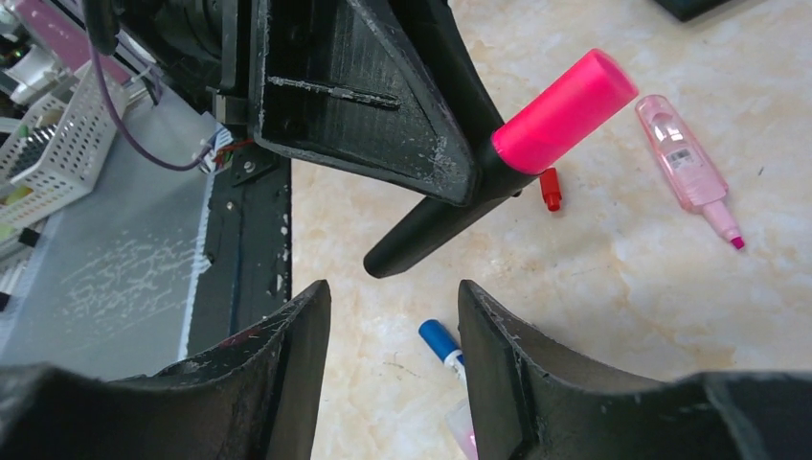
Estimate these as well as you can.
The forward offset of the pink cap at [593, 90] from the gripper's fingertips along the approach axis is 0.2 in.
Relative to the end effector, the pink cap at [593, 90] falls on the right.
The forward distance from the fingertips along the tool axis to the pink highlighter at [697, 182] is 4.3 in.
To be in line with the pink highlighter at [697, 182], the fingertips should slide 7.4 in right.
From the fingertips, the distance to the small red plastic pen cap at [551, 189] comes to 7.8 in.
